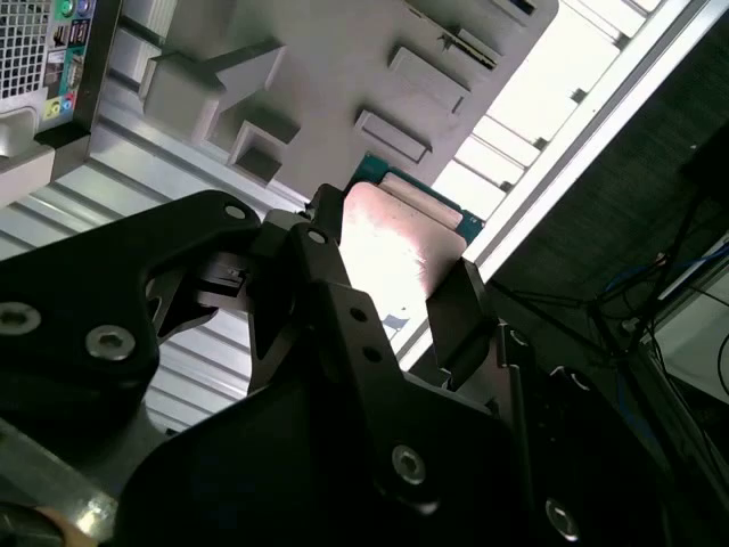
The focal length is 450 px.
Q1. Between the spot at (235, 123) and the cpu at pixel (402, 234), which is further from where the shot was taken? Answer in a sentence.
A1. Given the cpu at pixel (402, 234) and the spot at (235, 123), the farther one from the lens is the spot at (235, 123).

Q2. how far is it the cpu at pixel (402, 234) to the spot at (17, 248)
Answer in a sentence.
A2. Measured point to point, the cpu at pixel (402, 234) and the spot at (17, 248) are 44.3 cm apart.

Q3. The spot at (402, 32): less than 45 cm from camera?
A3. yes

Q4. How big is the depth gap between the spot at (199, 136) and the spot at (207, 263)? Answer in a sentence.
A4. The range offset of the spot at (199, 136) beyond the spot at (207, 263) is 10.1 cm.

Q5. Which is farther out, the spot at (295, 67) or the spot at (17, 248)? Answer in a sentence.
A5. In this photo, of the spot at (295, 67) and the spot at (17, 248), the more distant one is the spot at (17, 248).

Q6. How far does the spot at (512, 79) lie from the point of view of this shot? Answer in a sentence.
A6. As far as I can tell, the spot at (512, 79) is 31.1 cm from the camera.

